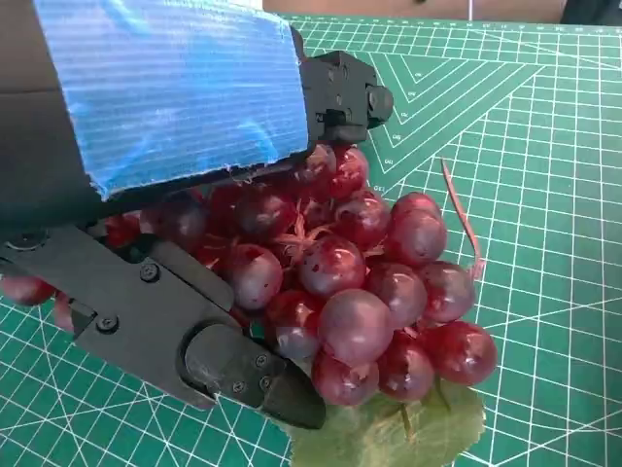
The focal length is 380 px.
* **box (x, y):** Not in frame
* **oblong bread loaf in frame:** No
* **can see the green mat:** Yes
